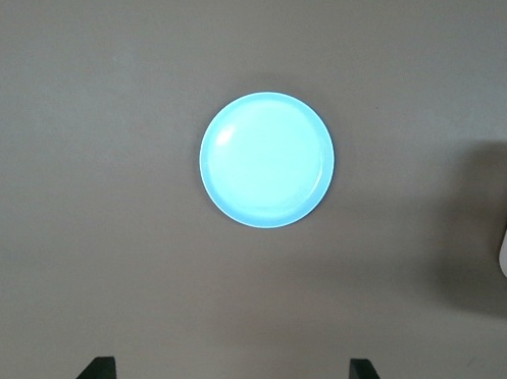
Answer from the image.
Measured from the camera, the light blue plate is 561 mm away.
